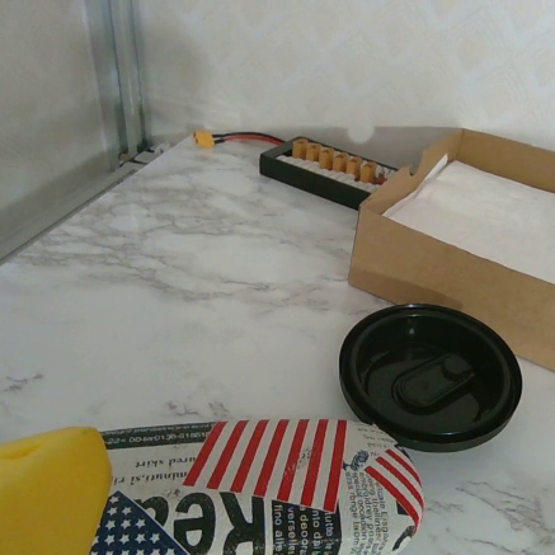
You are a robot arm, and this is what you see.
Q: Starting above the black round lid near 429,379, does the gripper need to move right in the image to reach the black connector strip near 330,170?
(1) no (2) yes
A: (1)
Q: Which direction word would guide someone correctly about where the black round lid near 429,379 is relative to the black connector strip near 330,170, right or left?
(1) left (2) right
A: (2)
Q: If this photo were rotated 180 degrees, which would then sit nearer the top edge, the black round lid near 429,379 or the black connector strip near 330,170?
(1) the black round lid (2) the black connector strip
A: (1)
